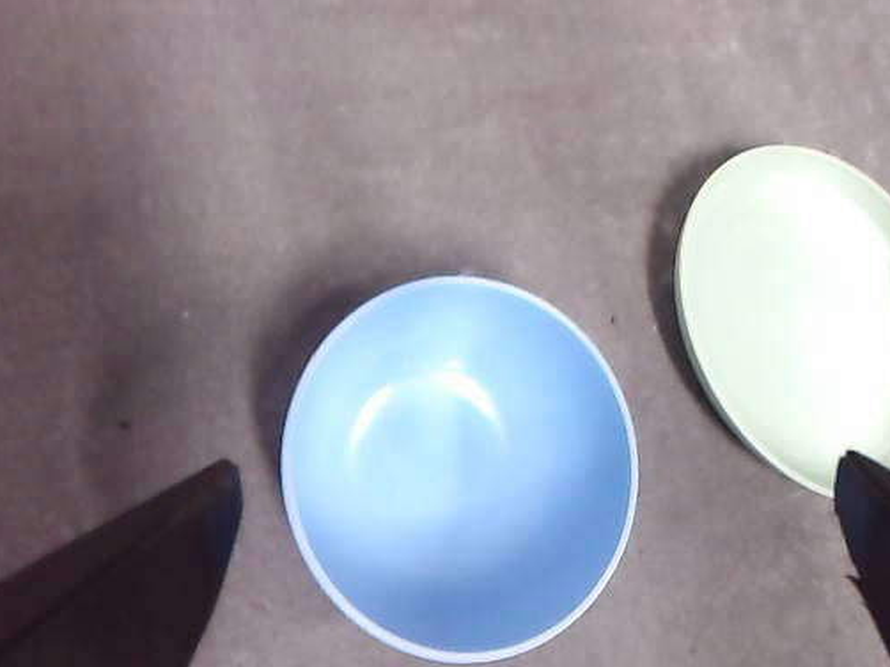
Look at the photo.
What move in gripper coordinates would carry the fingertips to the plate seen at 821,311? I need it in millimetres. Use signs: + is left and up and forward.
(-159, -105, +322)
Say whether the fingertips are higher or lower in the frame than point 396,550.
Higher
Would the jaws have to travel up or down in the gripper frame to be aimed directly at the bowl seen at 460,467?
down
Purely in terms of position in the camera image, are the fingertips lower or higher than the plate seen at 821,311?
Lower
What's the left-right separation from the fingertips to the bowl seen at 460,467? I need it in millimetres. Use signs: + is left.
+36
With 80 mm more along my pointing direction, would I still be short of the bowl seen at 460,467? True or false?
True
